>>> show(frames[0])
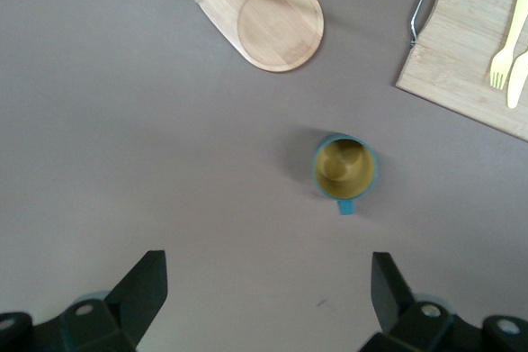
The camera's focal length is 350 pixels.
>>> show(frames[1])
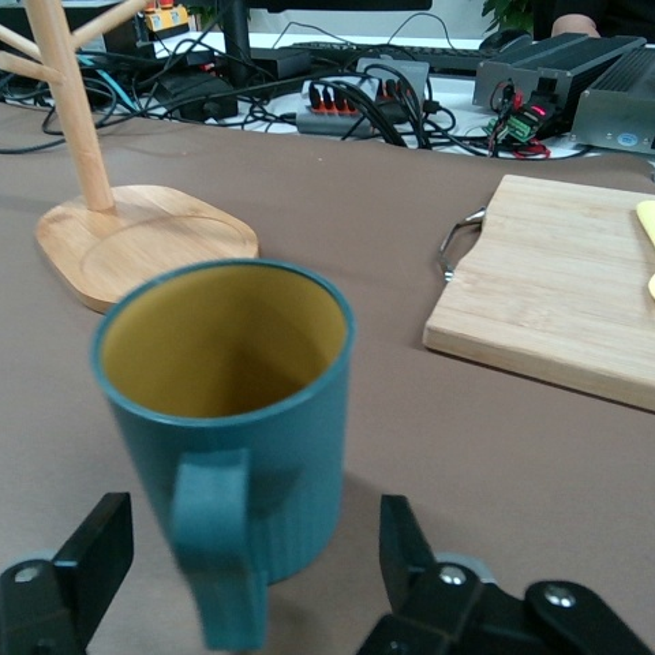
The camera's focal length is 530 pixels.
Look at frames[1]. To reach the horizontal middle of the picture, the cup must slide right.
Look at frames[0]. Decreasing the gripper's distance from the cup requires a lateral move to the right.
